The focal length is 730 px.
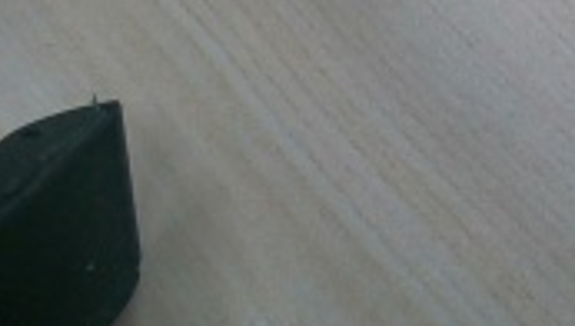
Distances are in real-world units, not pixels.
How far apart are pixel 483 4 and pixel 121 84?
6.3cm

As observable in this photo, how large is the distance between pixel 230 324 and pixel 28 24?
66 millimetres

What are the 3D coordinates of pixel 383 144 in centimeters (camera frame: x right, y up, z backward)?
(1.5, 0.3, -11.4)

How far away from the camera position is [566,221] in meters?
0.105

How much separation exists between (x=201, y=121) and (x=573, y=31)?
0.210ft

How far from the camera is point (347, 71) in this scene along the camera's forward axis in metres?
0.120

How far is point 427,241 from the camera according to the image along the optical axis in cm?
10.9

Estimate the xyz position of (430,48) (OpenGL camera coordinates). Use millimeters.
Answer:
(24, 19, -119)

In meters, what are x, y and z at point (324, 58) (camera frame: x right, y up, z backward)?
(0.006, 0.018, -0.121)

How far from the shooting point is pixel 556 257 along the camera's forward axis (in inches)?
4.09

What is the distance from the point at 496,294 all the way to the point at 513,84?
34 mm

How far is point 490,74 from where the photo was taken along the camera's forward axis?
0.378 feet

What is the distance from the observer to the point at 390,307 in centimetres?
10.7

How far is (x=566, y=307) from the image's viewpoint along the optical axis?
101 mm

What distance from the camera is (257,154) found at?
4.62 inches

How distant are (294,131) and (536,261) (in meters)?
0.043

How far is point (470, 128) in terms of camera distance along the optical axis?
0.113 metres

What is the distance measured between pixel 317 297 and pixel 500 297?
1.05 inches
